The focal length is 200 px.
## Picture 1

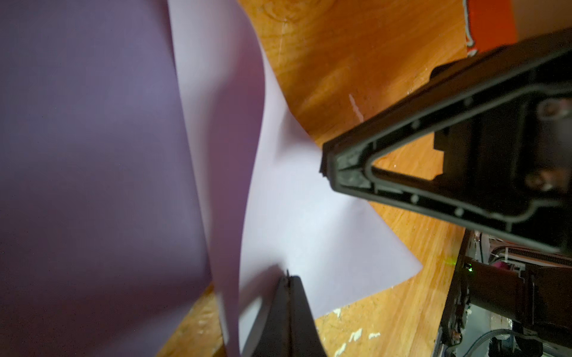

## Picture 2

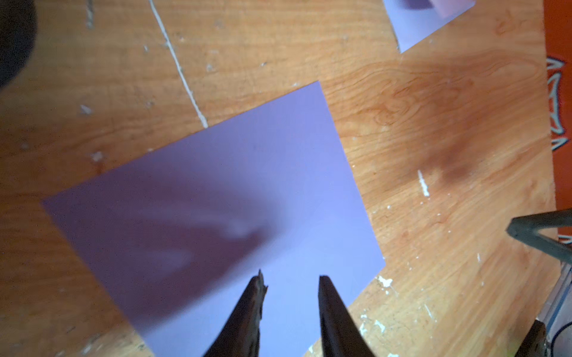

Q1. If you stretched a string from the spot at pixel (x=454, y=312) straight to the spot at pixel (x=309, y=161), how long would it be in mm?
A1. around 240 millimetres

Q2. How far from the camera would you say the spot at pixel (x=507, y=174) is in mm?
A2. around 274 millimetres

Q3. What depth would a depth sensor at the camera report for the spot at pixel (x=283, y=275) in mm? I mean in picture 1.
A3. around 96 millimetres

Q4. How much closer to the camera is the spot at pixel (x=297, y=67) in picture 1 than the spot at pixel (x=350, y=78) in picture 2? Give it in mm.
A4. 44 millimetres

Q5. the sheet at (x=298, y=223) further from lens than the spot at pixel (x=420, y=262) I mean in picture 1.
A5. no

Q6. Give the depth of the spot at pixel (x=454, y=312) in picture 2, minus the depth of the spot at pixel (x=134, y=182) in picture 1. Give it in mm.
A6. 157 millimetres

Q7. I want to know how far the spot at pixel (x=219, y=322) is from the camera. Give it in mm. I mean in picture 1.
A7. around 79 millimetres

